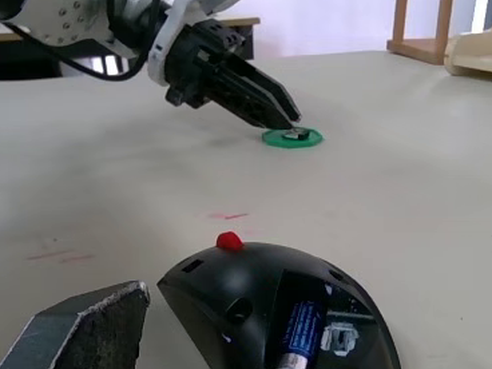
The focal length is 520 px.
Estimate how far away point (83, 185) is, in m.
0.348
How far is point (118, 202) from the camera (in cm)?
32.3
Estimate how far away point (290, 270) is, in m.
0.191
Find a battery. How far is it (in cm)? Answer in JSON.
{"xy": [301, 336], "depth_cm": 17.2}
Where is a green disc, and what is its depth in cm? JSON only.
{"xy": [274, 138], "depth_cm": 42.0}
